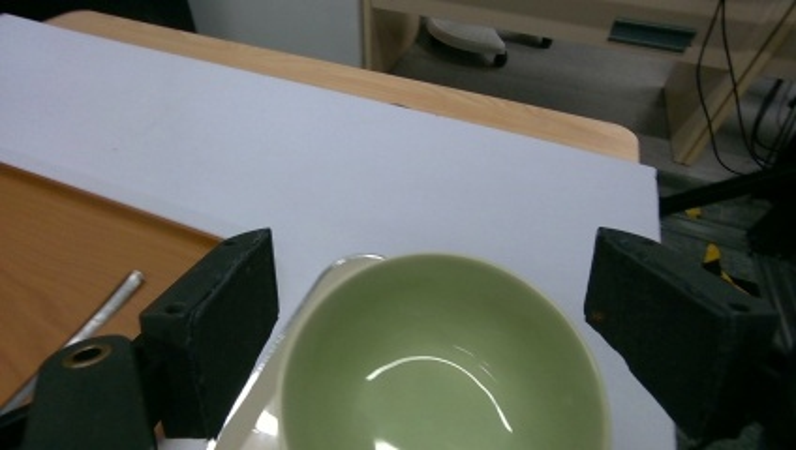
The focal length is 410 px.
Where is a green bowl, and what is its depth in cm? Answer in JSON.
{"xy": [438, 360], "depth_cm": 20.9}
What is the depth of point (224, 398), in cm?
7.2
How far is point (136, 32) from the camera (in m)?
0.554
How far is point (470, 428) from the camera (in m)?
0.191
